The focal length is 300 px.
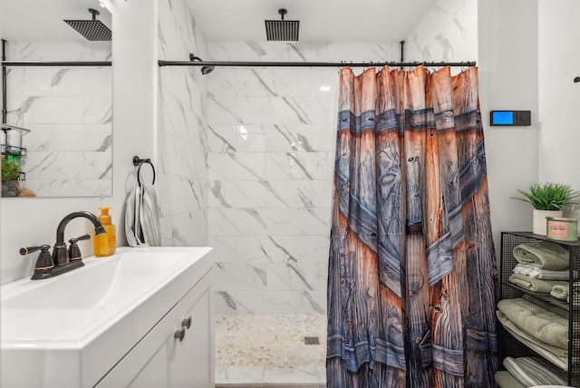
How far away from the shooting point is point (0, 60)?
87 cm

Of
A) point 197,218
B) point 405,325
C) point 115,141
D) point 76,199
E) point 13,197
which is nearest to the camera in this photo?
point 13,197

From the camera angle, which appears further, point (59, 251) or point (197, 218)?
point (197, 218)

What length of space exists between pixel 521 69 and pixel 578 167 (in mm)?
684

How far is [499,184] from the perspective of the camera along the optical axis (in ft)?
6.12

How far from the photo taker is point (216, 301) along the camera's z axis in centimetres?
298

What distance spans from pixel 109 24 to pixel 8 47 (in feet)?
1.98

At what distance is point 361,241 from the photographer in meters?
1.69

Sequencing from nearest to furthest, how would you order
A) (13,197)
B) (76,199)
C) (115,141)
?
(13,197), (76,199), (115,141)

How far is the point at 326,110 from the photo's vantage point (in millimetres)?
2979

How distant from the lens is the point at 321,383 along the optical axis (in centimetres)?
191

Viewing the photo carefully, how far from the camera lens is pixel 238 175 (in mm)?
3006

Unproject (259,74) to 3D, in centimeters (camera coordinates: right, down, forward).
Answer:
(-30, -119, 298)

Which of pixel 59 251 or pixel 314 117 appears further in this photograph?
pixel 314 117

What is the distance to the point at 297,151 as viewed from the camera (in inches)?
118

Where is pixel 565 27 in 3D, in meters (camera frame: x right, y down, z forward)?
(1.55, -0.93, 1.68)

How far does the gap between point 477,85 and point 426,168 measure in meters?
0.60

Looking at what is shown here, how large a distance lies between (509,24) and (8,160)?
8.47 ft

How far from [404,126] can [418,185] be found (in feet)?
1.15

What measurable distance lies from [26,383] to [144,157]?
143 cm

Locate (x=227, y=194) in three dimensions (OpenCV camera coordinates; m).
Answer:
(-0.63, 0.00, 3.01)

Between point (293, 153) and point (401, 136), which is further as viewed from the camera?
point (293, 153)

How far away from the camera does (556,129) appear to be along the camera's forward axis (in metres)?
1.74
